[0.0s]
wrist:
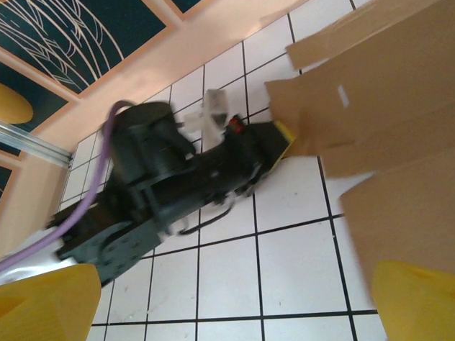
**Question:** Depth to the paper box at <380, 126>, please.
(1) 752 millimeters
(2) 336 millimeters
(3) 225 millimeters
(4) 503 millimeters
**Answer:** 2

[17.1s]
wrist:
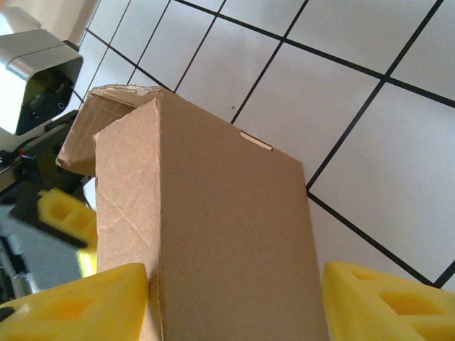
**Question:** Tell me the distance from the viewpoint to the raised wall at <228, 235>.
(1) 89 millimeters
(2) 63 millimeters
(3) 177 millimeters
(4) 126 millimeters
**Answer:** 4

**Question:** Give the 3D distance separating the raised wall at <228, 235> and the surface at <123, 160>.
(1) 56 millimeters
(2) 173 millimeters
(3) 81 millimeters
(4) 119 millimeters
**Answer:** 1

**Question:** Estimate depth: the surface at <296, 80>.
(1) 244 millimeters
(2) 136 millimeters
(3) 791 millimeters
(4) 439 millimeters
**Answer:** 1

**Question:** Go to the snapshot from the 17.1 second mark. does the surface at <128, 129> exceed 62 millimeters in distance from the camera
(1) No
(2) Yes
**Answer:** 2

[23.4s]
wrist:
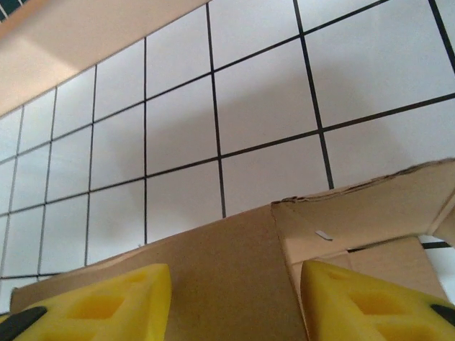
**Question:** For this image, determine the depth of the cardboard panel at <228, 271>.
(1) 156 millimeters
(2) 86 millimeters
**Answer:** 2

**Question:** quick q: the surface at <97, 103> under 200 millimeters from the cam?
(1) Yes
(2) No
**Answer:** 2

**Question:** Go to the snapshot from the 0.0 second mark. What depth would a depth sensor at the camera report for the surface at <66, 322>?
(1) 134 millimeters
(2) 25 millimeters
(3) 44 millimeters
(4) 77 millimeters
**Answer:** 4

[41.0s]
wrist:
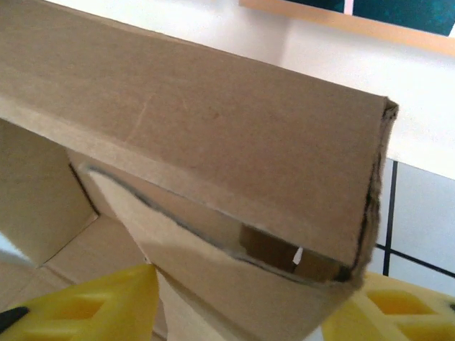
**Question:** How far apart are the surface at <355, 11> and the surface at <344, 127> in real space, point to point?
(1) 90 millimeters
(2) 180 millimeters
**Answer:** 2

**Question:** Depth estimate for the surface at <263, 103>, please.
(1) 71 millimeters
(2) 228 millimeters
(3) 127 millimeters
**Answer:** 1

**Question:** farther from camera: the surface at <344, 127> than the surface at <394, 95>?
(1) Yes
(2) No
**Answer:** 2

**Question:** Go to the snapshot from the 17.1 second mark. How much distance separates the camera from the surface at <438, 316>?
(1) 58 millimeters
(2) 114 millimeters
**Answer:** 1

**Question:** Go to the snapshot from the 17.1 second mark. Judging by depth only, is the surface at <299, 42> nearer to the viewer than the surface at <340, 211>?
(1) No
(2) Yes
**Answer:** 1

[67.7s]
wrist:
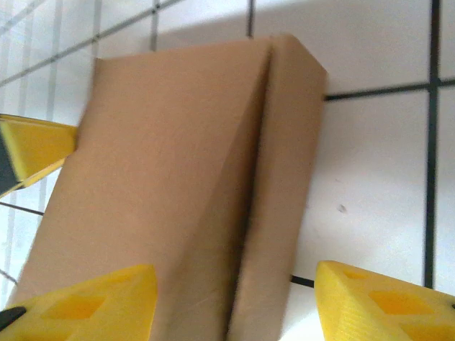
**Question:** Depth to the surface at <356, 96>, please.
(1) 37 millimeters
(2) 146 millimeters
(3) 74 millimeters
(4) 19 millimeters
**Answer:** 2

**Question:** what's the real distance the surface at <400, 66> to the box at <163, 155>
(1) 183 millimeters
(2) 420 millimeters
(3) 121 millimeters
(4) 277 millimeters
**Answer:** 3

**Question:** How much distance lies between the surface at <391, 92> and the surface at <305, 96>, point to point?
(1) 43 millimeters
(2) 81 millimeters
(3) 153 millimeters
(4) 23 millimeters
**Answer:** 1

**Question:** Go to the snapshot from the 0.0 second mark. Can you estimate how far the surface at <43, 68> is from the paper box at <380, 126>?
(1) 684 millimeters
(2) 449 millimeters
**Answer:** 1

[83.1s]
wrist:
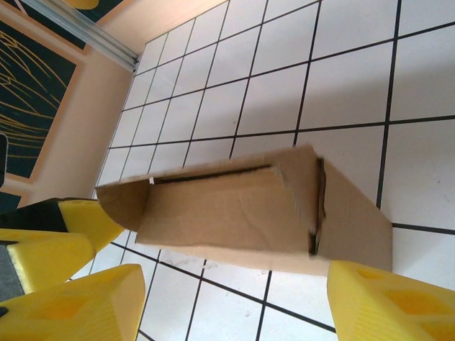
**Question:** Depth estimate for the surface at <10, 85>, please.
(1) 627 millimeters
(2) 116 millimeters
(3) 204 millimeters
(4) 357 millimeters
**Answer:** 1

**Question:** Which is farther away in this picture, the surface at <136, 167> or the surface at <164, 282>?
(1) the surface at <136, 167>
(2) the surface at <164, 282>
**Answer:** 1

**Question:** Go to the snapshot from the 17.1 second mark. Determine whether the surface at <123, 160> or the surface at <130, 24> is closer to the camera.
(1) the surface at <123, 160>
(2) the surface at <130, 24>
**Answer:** 1

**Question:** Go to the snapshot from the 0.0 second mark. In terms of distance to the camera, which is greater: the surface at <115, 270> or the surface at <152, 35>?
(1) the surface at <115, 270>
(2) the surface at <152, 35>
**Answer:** 2

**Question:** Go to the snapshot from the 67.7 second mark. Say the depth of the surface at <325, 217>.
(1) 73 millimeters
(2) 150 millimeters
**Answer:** 2

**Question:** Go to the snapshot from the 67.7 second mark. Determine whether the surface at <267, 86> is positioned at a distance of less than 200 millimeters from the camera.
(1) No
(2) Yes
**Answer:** 2

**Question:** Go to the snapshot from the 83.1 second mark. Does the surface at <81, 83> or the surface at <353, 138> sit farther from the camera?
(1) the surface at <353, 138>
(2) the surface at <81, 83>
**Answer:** 2

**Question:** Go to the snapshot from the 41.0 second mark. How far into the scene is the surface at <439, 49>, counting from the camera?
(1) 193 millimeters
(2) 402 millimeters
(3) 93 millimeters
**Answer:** 1

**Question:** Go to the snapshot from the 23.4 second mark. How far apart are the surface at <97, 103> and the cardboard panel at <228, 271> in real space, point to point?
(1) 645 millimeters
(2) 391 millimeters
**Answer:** 2

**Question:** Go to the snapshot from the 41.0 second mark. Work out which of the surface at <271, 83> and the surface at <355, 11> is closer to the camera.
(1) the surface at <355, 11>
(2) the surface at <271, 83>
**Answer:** 2

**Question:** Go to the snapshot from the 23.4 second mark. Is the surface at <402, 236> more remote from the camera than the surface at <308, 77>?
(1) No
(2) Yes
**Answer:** 1

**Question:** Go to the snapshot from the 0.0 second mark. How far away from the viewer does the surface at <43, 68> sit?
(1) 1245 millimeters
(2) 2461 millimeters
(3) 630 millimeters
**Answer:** 3

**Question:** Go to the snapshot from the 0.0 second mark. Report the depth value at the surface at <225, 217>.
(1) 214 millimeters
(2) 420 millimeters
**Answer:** 2

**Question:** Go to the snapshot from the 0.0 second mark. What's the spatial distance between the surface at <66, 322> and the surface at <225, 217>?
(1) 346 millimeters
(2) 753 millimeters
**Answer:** 1

